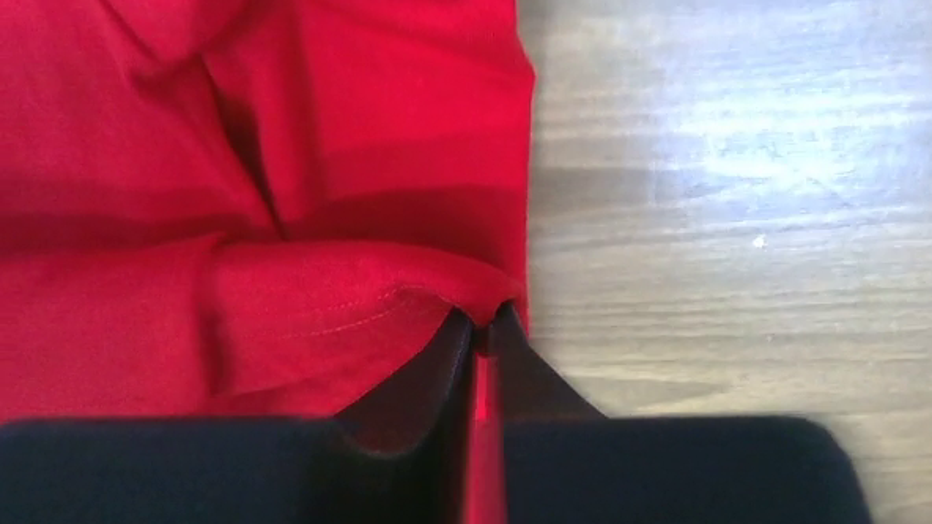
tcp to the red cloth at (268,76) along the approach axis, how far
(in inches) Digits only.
1.7
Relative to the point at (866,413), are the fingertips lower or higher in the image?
higher
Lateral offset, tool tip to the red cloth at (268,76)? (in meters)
0.051 left
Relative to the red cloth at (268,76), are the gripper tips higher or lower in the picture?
lower
